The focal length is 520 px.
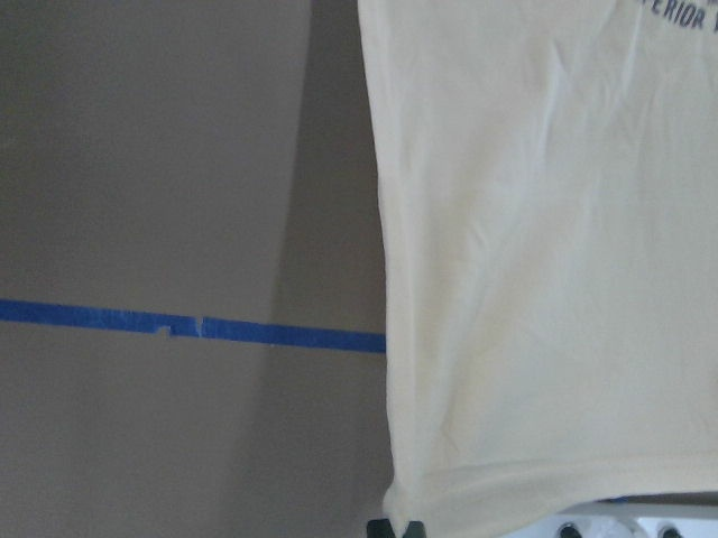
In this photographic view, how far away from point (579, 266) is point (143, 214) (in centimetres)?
22.2

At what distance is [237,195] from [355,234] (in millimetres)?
61

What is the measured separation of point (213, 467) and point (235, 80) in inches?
7.64

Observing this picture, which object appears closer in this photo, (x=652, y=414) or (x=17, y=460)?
(x=17, y=460)

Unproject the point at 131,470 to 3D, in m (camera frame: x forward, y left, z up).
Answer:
(0.264, 0.115, -0.100)

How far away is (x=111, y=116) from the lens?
24.4 cm

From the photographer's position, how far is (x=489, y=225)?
0.832ft

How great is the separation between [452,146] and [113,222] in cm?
16.7

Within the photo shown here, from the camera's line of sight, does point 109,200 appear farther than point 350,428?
No

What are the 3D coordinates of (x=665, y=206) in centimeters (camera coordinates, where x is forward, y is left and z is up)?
(28.0, -16.5, 3.5)

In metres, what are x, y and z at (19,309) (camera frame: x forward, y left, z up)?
(0.249, 0.163, -0.018)

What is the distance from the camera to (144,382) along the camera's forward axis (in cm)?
25.9

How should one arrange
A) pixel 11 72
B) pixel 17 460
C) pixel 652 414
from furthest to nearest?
pixel 652 414
pixel 17 460
pixel 11 72

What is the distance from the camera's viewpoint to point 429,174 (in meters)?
0.247

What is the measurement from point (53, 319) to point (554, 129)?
265 mm

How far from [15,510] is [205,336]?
0.130 meters

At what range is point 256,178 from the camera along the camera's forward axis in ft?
0.835

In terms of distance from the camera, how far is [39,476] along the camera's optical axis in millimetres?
259

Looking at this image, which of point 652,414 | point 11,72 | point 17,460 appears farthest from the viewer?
point 652,414

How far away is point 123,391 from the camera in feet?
0.848

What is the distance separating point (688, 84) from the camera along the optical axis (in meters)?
0.270

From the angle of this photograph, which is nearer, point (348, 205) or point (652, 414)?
point (348, 205)

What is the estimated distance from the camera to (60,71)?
23.8 cm
